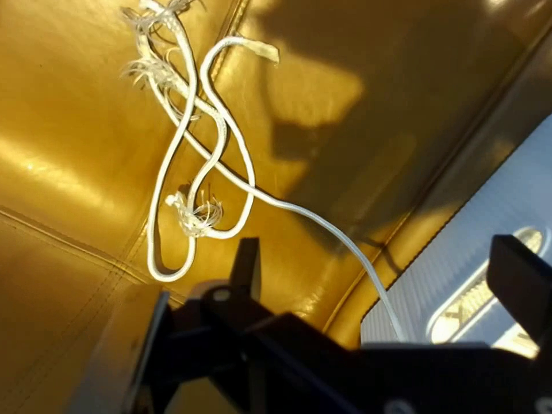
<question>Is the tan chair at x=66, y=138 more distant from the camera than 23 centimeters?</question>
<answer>yes</answer>
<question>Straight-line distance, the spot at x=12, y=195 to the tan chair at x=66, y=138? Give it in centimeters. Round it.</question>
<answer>about 7 centimeters</answer>
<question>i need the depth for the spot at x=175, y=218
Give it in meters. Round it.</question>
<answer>about 0.41 meters</answer>
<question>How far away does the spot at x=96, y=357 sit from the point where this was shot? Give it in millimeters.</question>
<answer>about 93 millimeters</answer>
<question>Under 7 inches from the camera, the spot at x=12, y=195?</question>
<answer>no</answer>
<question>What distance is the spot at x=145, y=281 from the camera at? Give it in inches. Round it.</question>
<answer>about 16 inches</answer>
